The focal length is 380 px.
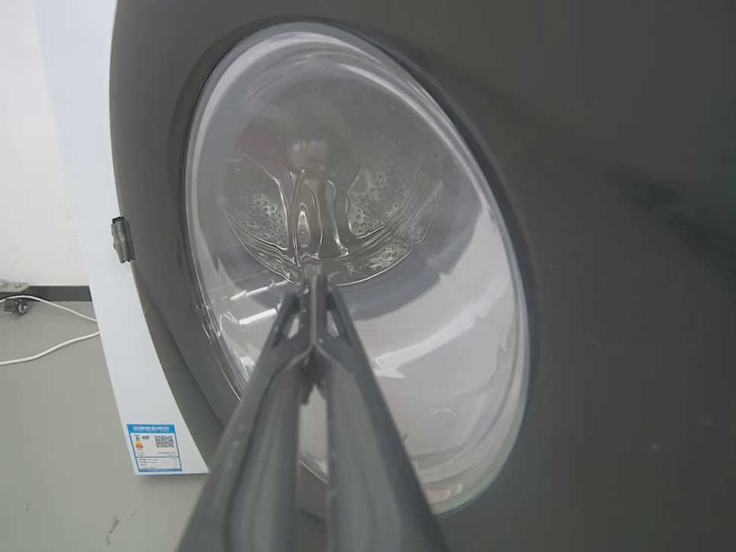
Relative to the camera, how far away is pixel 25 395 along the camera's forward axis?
70.3 cm

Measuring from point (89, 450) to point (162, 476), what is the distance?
0.519 feet

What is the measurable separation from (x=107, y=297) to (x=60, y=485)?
403 millimetres

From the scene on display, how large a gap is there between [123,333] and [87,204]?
0.563ft

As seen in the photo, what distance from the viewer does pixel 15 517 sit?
503 millimetres

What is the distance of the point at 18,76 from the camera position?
0.72m

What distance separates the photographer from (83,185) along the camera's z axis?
35.4 cm

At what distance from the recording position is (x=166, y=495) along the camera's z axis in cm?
57.9

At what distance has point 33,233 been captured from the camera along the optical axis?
0.90m

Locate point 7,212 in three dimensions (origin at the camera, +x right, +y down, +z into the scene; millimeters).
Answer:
(-946, -166, 856)

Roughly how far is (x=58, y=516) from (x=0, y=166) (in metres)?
0.83

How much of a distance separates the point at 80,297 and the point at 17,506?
64.6cm

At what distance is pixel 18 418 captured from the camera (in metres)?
0.65

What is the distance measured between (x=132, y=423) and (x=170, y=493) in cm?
15.7

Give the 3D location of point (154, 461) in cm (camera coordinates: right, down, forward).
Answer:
(-33.6, 29.4, 55.9)

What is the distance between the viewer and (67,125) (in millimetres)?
327

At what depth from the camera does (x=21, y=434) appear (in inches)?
24.57

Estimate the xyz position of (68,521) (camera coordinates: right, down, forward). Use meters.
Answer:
(-0.455, 0.379, 0.515)
